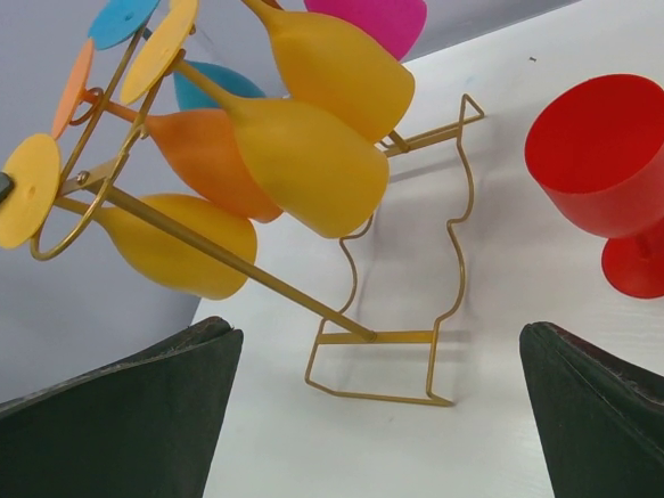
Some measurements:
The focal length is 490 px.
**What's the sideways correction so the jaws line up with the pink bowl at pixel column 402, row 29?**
0.6in right

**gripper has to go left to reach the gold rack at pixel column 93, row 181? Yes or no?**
Yes

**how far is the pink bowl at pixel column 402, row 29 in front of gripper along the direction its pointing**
Roughly 13.2in

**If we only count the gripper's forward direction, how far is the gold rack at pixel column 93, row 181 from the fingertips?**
Roughly 5.1in

